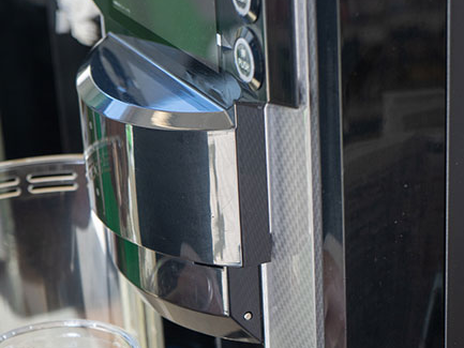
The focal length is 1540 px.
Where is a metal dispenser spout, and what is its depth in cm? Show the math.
Position in the image: (195, 178)
Opposite edges: (129, 41), (234, 338)
Apparent size = √((234 - 129)² + (338 - 41)²) = 315 px
Actual size ≈ 14.8 cm
Depth = focal length · actual size / apparent size = 1540 · 14.8 / 315 = 72.4 cm
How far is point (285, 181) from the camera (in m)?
0.693
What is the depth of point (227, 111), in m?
0.683
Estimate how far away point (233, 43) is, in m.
0.687
